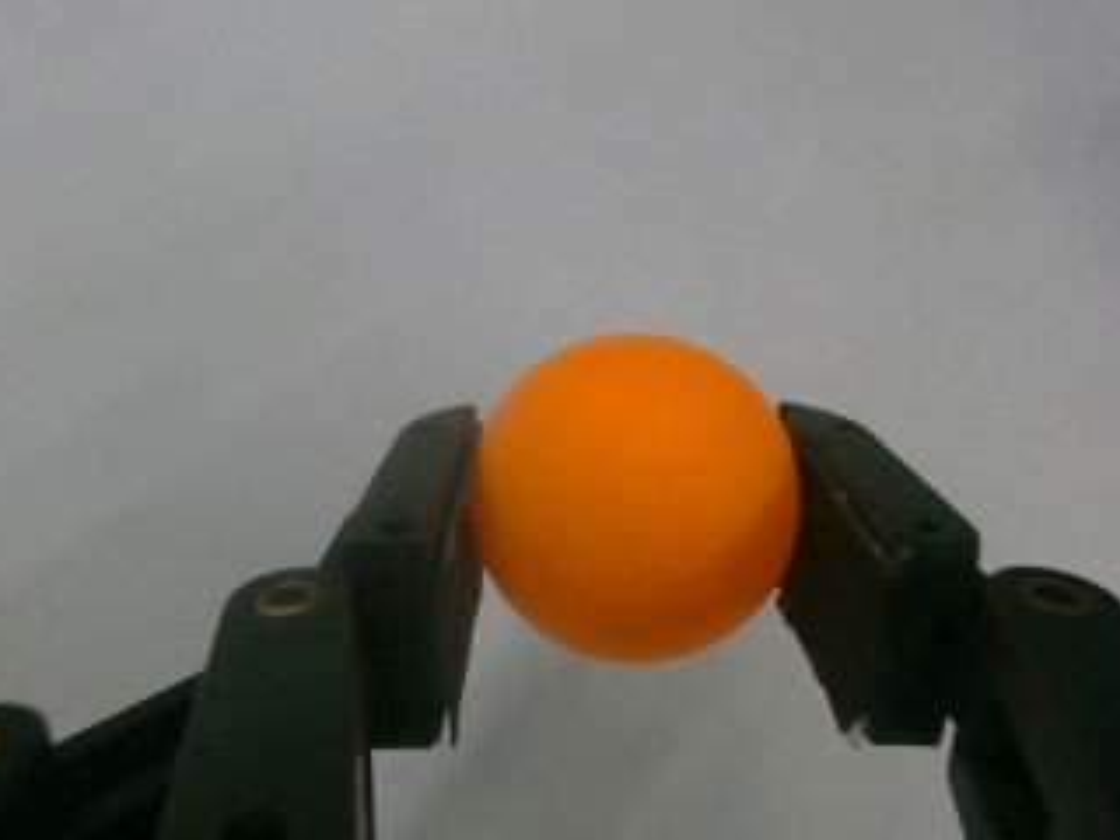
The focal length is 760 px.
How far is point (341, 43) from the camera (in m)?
0.240
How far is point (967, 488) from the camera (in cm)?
20.9
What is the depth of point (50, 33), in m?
0.217
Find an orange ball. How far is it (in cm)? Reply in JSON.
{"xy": [638, 481], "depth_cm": 7.0}
